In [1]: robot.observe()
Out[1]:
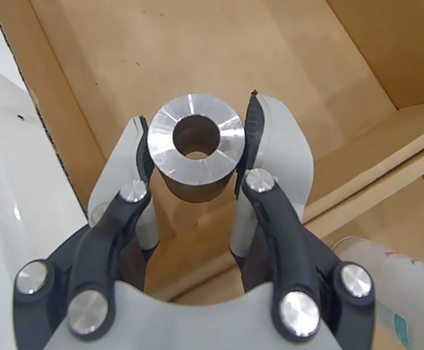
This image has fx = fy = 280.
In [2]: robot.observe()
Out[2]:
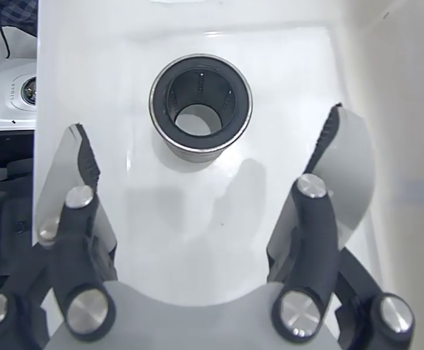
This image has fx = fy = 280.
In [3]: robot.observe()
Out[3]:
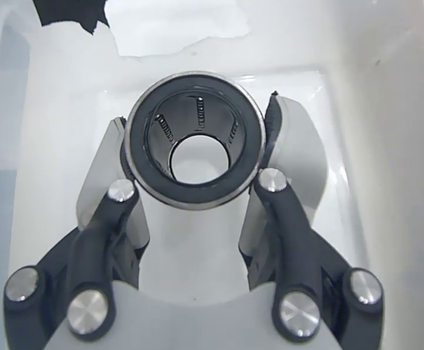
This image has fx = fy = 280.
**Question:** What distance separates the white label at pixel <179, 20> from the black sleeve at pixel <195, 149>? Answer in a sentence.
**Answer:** They're about 0.088 m apart.

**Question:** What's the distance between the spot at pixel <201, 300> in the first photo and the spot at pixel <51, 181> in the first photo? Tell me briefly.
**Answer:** roughly 0.129 m

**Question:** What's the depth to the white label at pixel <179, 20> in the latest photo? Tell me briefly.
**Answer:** Estimated at 0.134 m.

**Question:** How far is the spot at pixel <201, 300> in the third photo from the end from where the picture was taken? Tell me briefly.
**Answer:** 0.130 m from the camera.

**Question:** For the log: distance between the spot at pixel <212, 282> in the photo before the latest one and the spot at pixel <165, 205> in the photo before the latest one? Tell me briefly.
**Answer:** Approximately 0.060 m.

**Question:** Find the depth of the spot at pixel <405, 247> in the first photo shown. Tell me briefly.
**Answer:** Looks like 0.205 m.

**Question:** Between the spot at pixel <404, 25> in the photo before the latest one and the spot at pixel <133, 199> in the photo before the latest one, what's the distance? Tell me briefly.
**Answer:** Around 0.205 m, point to point.

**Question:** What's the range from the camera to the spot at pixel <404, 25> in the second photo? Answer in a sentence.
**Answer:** The spot at pixel <404, 25> in the second photo sits about 0.151 m away.

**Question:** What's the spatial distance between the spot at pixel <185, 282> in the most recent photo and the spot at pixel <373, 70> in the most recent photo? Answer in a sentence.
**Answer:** It comes to 0.171 m.

